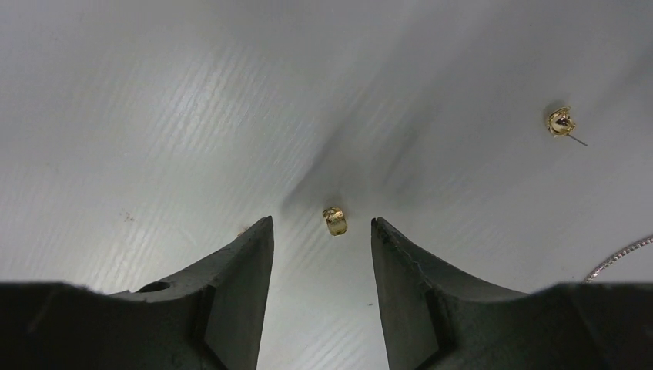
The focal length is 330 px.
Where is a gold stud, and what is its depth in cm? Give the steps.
Pixel: (334, 216)
Edge pixels: (330, 207), (341, 234)
Size in the image = sqrt((341 - 330)^2 + (234 - 207)^2) = 29 px
Actual size ≈ 1.5 cm
Depth = focal length * actual size / size in the image = 330 * 1.5 / 29 = 17.1 cm
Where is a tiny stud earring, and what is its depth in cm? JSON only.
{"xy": [560, 125], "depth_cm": 13.7}
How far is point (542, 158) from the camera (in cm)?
14.6
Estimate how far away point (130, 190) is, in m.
0.163
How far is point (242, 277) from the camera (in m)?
0.092
